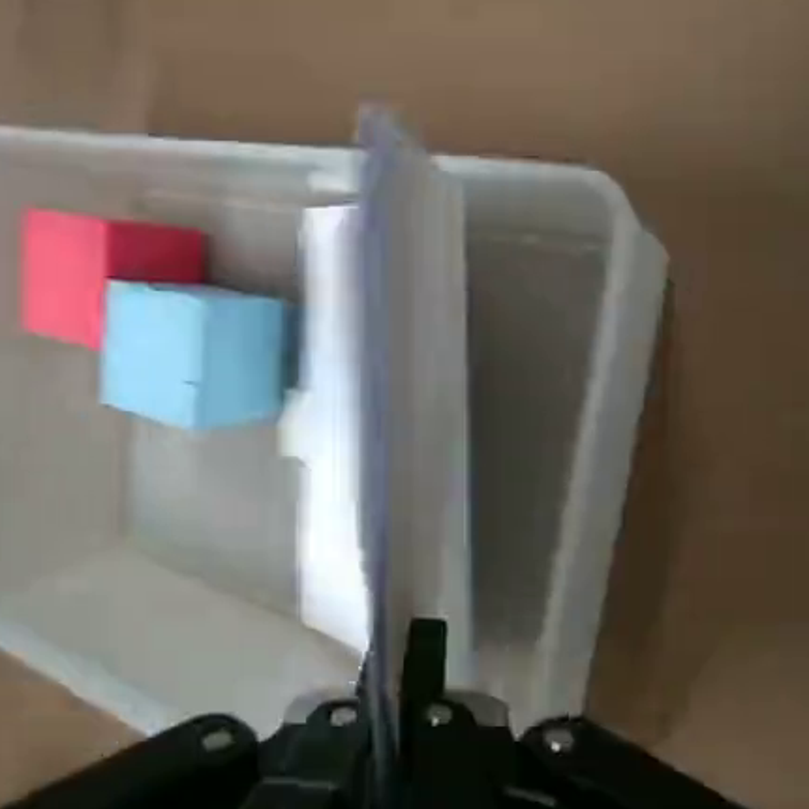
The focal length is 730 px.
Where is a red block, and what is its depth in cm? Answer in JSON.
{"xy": [76, 252], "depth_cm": 34.6}
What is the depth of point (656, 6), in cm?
27.0
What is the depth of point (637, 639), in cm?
30.6
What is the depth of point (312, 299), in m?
0.359
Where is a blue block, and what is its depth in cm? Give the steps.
Position in the image: (192, 353)
Edge pixels: (102, 351), (283, 362)
Span in the image = √((283 - 102)² + (362 - 351)²) = 181 px
Physical span ≈ 8.4 cm
Distance from the camera = focal length · physical span / span in the image = 730 · 8.4 / 181 = 33.9 cm
